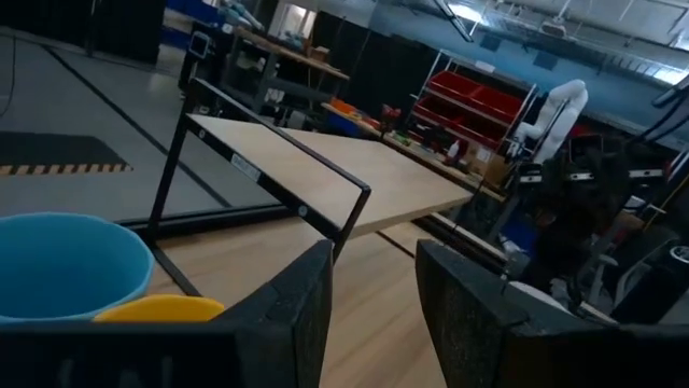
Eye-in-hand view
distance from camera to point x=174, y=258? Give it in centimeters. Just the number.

35

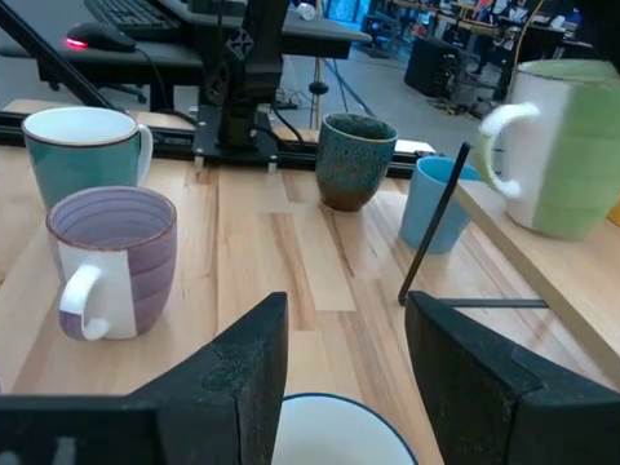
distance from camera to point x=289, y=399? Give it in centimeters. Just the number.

20

